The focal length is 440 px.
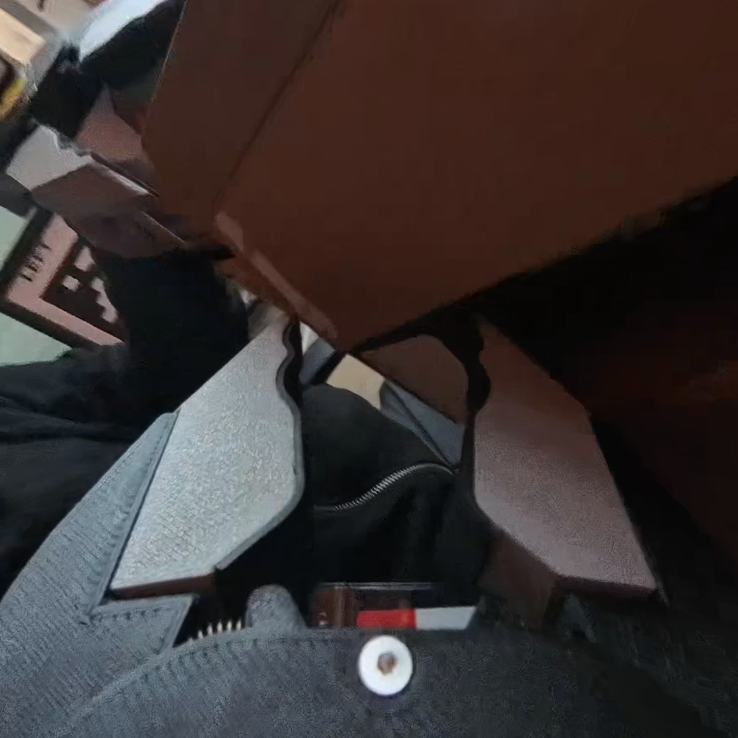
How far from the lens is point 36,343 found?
214.7 cm

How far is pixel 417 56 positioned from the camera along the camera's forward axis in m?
0.078

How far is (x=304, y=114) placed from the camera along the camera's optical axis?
9.8 centimetres

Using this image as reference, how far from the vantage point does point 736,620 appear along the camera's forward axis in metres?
0.057

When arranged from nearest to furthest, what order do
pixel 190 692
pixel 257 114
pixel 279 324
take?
pixel 190 692
pixel 257 114
pixel 279 324

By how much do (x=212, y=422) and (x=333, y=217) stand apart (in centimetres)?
6.0

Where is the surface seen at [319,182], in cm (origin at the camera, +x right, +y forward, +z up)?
(-1.2, 11.0, 4.6)

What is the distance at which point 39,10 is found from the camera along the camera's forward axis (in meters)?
3.817

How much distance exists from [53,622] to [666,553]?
0.278 feet

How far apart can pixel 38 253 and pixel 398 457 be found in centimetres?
73.5

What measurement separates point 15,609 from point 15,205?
0.626 feet

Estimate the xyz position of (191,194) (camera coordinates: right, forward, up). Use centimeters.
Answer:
(-5.4, 13.6, 5.3)

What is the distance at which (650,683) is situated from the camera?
48 mm

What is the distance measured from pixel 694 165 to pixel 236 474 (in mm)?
92

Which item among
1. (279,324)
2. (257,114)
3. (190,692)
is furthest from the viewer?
(279,324)

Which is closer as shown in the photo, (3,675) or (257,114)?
(3,675)

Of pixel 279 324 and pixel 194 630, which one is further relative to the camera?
pixel 279 324

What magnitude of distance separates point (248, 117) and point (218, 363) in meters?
0.313

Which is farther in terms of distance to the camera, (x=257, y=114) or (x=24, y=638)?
(x=257, y=114)

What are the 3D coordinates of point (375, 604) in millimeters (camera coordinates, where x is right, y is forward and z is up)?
(4, 221, -115)

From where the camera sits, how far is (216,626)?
0.220ft

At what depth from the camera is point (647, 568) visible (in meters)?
0.063

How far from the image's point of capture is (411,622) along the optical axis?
0.207m
